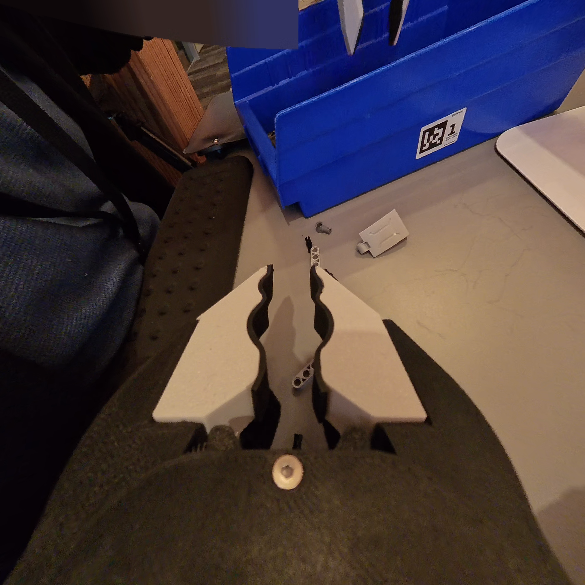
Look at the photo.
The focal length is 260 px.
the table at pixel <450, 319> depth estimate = 0.176 m
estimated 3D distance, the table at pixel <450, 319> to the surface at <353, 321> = 0.118 m
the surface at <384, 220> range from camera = 0.207 m
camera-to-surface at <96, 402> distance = 0.187 m
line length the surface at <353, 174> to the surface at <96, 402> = 0.275 m
